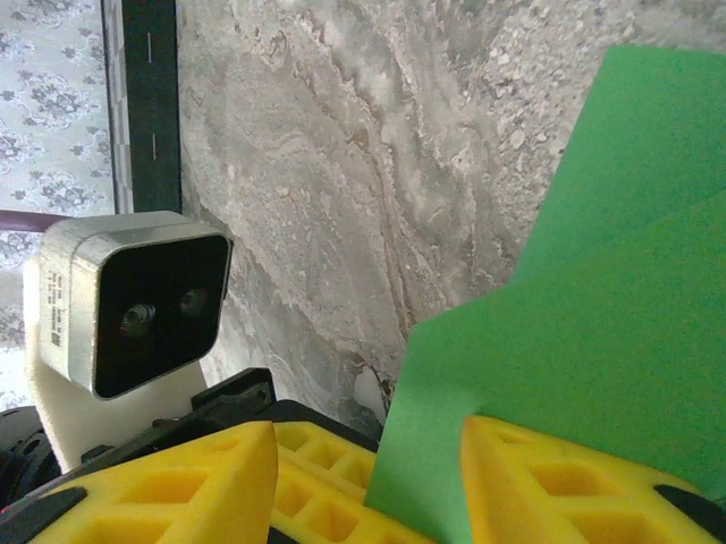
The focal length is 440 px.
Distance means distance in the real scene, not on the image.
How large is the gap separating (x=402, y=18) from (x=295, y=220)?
99mm

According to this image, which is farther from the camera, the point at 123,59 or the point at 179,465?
the point at 123,59

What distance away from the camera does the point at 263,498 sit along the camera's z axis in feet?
0.28

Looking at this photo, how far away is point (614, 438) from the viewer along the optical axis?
7.1 cm

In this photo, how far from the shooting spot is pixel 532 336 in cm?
7.7

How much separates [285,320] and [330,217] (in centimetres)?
7.2

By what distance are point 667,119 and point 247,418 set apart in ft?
0.42

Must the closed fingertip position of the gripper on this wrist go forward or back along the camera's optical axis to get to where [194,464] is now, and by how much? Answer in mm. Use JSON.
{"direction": "back", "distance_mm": 22}

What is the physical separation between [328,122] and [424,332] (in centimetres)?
11.1

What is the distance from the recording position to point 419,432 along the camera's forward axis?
97 millimetres

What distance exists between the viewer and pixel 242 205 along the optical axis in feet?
0.87

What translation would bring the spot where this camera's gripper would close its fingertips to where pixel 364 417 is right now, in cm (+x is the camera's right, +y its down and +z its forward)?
(-0.1, 1.9, 7.2)

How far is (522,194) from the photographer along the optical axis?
0.329 ft

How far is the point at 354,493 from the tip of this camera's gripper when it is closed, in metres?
0.03

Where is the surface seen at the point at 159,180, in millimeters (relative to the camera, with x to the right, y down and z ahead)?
(-183, -82, 392)

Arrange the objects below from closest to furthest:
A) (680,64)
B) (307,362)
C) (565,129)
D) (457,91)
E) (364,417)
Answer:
1. (680,64)
2. (565,129)
3. (457,91)
4. (364,417)
5. (307,362)

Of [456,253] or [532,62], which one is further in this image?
[456,253]

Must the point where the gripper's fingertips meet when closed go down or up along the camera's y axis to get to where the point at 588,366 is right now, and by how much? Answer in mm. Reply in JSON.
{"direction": "up", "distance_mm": 20}

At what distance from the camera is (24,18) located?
1.658 ft

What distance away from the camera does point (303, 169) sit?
19.3 centimetres

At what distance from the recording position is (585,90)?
86 mm

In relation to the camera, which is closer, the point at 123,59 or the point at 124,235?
the point at 124,235

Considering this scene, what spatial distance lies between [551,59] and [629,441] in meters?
0.07

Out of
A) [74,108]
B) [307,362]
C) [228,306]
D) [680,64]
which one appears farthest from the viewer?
[74,108]

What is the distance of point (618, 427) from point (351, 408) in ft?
0.39

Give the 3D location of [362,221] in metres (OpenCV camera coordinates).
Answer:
(-0.001, -0.018, 0.157)

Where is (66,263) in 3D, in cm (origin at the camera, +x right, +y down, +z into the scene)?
(-6.9, -0.2, 10.2)
